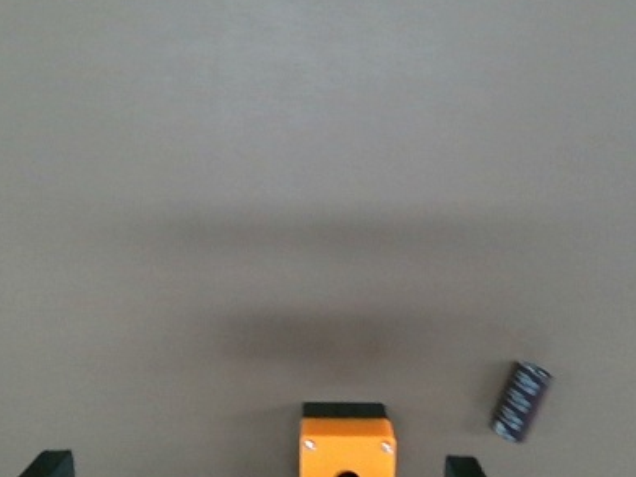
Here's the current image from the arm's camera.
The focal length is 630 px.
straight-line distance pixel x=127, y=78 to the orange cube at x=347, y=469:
35cm
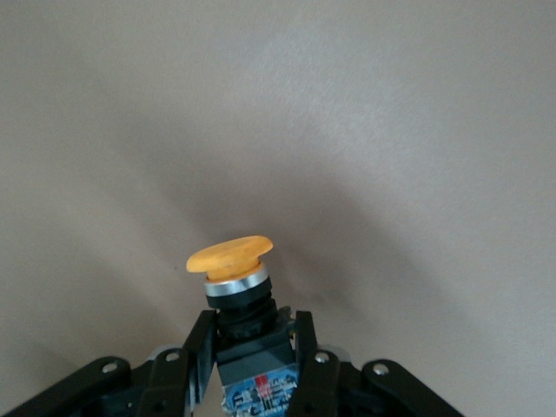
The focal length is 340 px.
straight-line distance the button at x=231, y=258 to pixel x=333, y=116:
10cm
